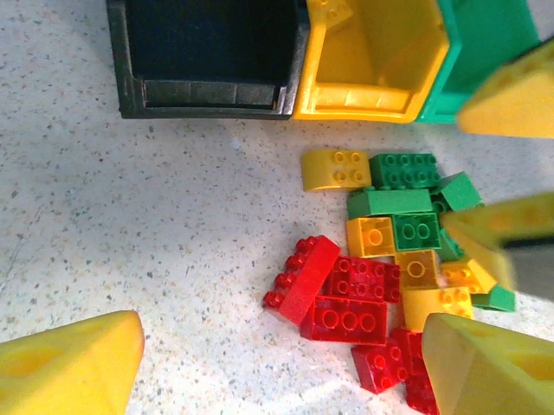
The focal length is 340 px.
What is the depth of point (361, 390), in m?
0.263
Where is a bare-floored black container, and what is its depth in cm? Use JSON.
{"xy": [193, 58], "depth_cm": 26.7}
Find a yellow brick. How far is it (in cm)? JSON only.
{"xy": [370, 233], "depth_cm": 27.3}
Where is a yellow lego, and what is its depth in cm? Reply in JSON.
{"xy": [327, 169], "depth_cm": 27.2}
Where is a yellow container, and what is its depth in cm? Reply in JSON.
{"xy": [376, 54], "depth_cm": 32.5}
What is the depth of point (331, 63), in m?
0.311
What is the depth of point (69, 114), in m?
0.230
